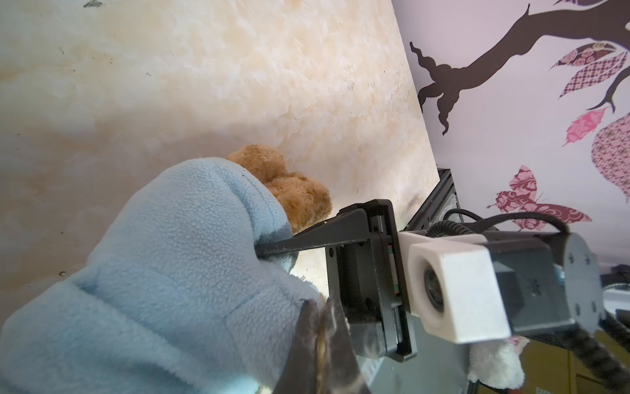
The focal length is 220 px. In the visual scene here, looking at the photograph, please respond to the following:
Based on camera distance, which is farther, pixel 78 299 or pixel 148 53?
pixel 148 53

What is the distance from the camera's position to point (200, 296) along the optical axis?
0.091m

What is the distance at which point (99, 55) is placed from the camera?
184mm

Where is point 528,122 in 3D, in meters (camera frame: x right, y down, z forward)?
(0.486, -0.141, 0.506)

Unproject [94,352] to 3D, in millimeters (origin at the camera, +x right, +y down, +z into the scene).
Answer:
(-74, 51, 72)

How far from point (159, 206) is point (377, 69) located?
18.70 inches

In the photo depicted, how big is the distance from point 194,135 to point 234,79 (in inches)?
3.21

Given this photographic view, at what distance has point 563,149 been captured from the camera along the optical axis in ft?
1.595

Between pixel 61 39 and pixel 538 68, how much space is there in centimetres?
73.8

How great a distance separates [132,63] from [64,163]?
9.7 centimetres

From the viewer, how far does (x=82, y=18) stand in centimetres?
18.0

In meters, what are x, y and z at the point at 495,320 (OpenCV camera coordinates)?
(0.062, 0.043, 0.076)

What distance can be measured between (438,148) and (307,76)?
1.661 ft

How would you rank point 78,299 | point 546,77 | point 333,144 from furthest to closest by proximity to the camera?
point 546,77
point 333,144
point 78,299

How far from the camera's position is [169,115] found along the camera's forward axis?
213 millimetres

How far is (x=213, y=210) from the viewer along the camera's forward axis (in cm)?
11.2

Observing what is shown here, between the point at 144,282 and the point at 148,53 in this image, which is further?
the point at 148,53

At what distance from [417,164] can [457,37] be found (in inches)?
11.86

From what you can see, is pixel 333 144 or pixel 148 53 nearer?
pixel 148 53

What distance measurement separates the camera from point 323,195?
204 mm

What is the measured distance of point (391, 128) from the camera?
0.476 meters

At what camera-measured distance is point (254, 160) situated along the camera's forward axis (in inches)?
7.87

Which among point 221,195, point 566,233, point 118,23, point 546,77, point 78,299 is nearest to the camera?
point 78,299
